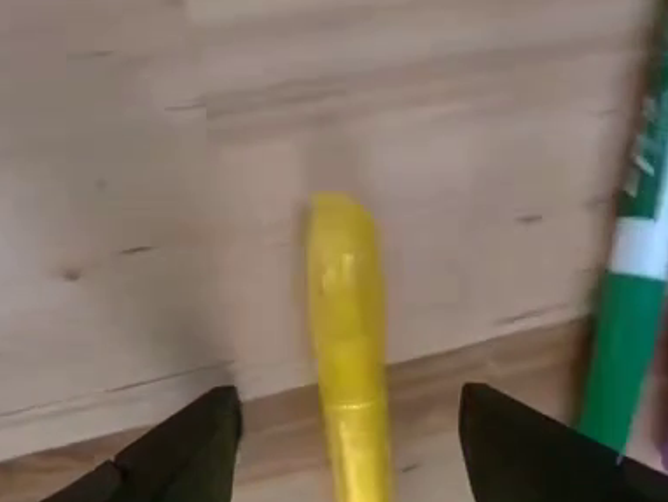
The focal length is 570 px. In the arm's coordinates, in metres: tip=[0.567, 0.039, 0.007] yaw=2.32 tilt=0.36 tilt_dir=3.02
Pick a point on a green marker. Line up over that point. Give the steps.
Green marker: pixel (653, 198)
Where the gripper would land: (353, 406)
Offset right in the picture ≈ 0.063 m
Offset up in the picture ≈ 0.040 m
Picture right, in the arm's axes = (cos(yaw), sin(yaw)) = (cos(2.32), sin(2.32)) = (-0.681, 0.732)
Picture up, in the arm's axes = (-sin(yaw), cos(yaw)) = (-0.732, -0.681)
Move = offset right · picture right + offset up · picture up = 0.063 · (-0.681, 0.732) + 0.040 · (-0.732, -0.681) = (-0.072, 0.019) m
Goal = tip + move = (0.567, 0.039) + (-0.072, 0.019) = (0.495, 0.058) m
Distance to move = √((-0.072)² + 0.019²) = 0.074 m
Lined up to begin with (within 0.02 m)? 0.074 ≥ 0.02, so no
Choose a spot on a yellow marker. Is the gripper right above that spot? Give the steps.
Yellow marker: pixel (343, 256)
Where the gripper would land: (353, 406)
Offset right in the picture ≈ -0.004 m
Offset up in the picture ≈ 0.028 m
Picture right, in the arm's axes = (cos(yaw), sin(yaw)) = (cos(2.32), sin(2.32)) = (-0.681, 0.732)
Picture up, in the arm's axes = (-sin(yaw), cos(yaw)) = (-0.732, -0.681)
Move = offset right · picture right + offset up · picture up = -0.004 · (-0.681, 0.732) + 0.028 · (-0.732, -0.681) = (-0.018, -0.022) m
Goal = tip + move = (0.567, 0.039) + (-0.018, -0.022) = (0.549, 0.017) m
Distance to move = √((-0.018)² + (-0.022)²) = 0.028 m
Lined up (within 0.02 m)? 0.028 ≥ 0.02, so no
